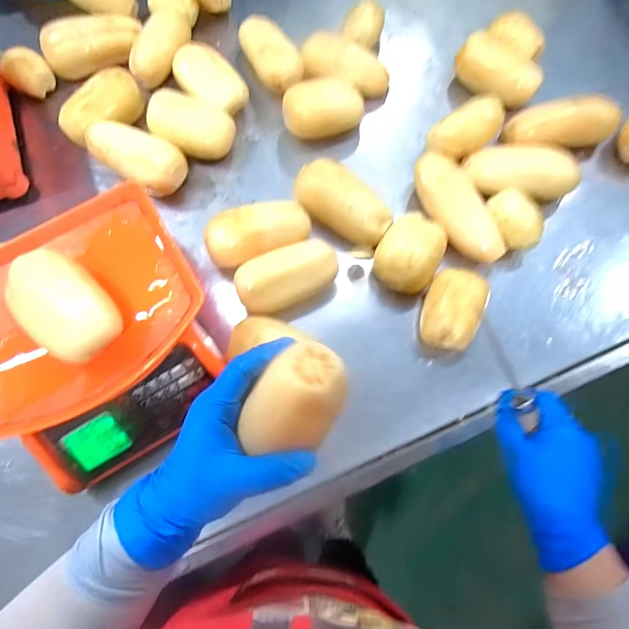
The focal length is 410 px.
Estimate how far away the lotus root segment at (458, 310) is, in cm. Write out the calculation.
Endpoints: (453, 268), (453, 352)
Actual size ≈ 11.1 cm
Apparent size = 352 - 268 = 84 px
Depth = focal length · actual size / apparent size = 410 · 11.1 / 84 = 54.2 cm
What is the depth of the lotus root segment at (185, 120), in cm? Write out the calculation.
Endpoints: (146, 108), (233, 144)
Actual size ≈ 14.6 cm
Apparent size = √((233 - 146)² + (144 - 108)²) = 94 px
Depth = focal length · actual size / apparent size = 410 · 14.6 / 94 = 63.7 cm
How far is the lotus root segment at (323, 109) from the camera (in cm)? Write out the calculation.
Endpoints: (281, 109), (364, 109)
Actual size ≈ 13.0 cm
Apparent size = 364 - 281 = 83 px
Depth = focal length · actual size / apparent size = 410 · 13.0 / 83 = 64.2 cm
